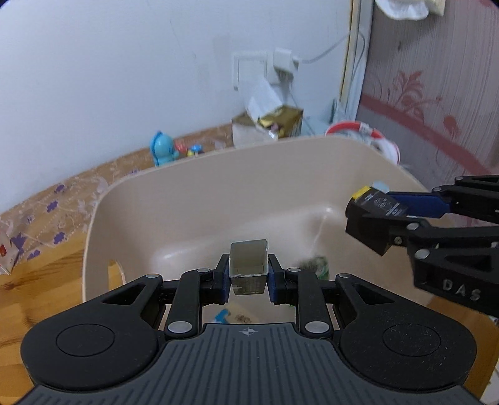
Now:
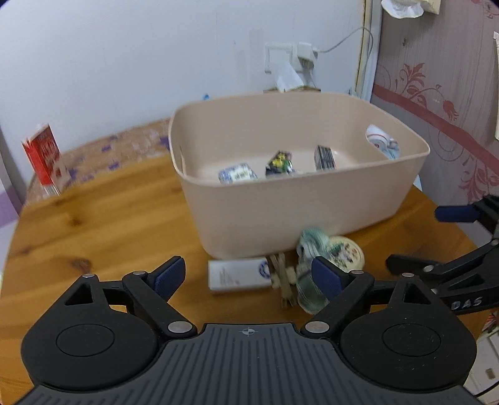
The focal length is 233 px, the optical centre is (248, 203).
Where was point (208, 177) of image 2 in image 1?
[164, 264]
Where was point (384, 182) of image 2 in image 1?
hidden
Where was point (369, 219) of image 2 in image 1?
hidden
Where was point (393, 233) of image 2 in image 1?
hidden
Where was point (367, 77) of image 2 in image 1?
[354, 86]
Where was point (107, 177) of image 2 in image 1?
[52, 255]
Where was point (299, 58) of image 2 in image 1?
[276, 68]
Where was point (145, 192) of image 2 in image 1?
hidden
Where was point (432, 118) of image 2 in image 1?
[430, 135]
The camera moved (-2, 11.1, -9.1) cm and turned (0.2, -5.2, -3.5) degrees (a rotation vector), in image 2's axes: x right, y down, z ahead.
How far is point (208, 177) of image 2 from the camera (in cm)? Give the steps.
Match in image 1: (164, 264)
Lens distortion: too large to triangulate
Depth: about 35.5 cm
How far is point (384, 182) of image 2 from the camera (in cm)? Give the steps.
Match in image 1: hidden, so can't triangulate
Depth: about 20.4 cm
